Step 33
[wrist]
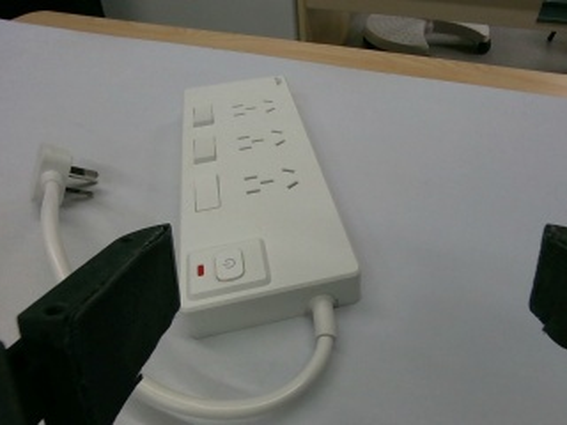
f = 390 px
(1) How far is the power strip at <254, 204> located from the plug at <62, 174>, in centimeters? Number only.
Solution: 12.5
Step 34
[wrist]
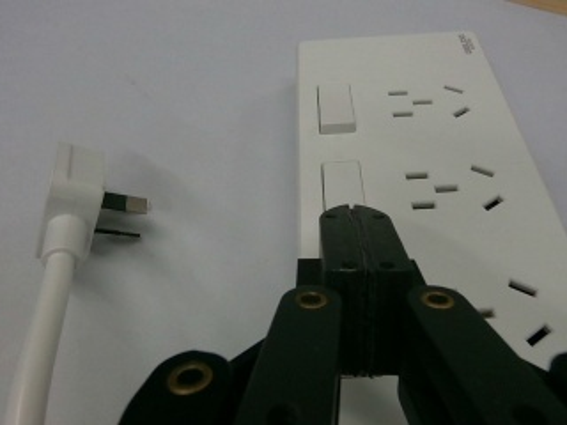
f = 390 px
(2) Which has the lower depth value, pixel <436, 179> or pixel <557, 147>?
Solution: pixel <436, 179>
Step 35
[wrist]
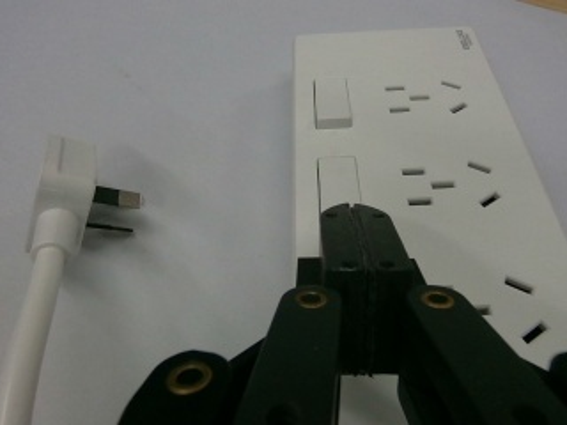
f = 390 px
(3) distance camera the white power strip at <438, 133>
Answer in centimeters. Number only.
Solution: 13.8
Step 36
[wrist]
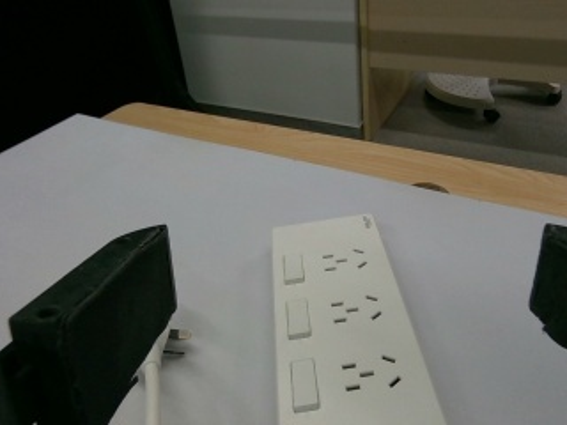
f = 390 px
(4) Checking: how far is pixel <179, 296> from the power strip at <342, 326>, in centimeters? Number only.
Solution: 13.9
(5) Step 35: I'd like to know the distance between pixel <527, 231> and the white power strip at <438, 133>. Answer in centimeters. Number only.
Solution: 4.7
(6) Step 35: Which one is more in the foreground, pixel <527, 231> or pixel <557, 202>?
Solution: pixel <527, 231>
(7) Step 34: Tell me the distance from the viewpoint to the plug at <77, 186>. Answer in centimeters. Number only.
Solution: 13.3
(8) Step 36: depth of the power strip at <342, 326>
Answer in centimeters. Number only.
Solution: 23.6
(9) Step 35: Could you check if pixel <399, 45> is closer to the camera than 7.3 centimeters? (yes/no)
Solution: No.
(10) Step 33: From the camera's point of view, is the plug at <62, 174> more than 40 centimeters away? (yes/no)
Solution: No.
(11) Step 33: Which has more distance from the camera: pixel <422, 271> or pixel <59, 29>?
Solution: pixel <59, 29>
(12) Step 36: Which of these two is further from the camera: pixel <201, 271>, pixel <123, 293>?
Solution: pixel <201, 271>
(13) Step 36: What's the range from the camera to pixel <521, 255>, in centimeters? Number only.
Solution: 28.4
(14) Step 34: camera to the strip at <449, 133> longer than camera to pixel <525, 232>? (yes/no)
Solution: Yes.
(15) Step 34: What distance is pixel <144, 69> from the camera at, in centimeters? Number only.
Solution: 22.6
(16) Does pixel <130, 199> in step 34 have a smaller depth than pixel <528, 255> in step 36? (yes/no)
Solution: Yes.
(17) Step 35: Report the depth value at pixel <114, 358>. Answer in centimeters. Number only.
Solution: 13.3
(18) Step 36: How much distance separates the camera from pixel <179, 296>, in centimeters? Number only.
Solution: 31.1
